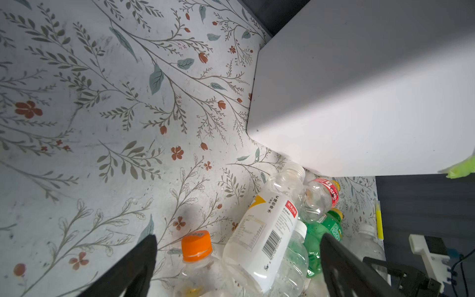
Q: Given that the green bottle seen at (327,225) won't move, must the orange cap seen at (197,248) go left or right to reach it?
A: right
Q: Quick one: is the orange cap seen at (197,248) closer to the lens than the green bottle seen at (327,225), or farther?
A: closer
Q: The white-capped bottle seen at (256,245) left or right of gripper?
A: right
